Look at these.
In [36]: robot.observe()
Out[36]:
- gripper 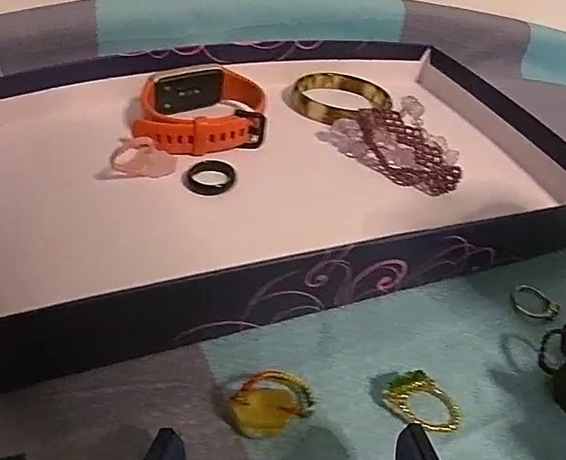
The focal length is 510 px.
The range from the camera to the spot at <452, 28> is 0.435 m.
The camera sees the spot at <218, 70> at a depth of 0.271 m.
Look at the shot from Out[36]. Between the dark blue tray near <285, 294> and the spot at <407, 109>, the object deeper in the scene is the spot at <407, 109>.
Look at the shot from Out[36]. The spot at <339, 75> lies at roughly 0.320 m from the camera.
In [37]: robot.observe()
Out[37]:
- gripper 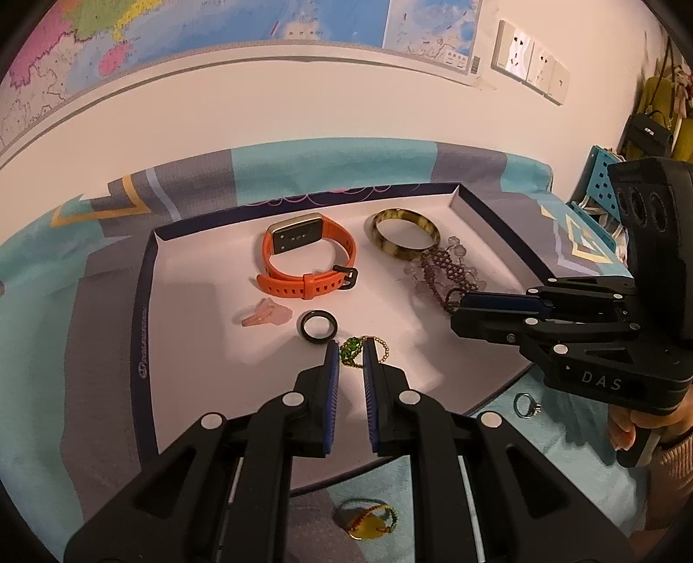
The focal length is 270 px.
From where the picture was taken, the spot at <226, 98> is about 0.193 m away.
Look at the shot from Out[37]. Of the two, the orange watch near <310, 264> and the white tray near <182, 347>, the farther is the orange watch.
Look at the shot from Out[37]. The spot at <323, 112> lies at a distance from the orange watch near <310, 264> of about 0.175 m.
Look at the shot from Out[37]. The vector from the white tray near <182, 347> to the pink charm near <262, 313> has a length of 0.056 m.
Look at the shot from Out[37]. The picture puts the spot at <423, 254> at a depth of 0.196 m.
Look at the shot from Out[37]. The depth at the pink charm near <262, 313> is 0.157 m.
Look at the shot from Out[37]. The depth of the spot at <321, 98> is 0.231 m.
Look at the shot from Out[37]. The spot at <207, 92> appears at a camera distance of 0.179 m.
